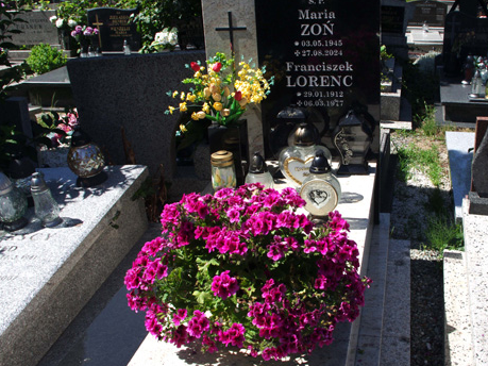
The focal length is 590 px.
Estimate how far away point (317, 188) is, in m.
2.236
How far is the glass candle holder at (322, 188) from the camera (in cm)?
228.6
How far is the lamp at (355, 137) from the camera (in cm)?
287.5
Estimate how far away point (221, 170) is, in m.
2.767
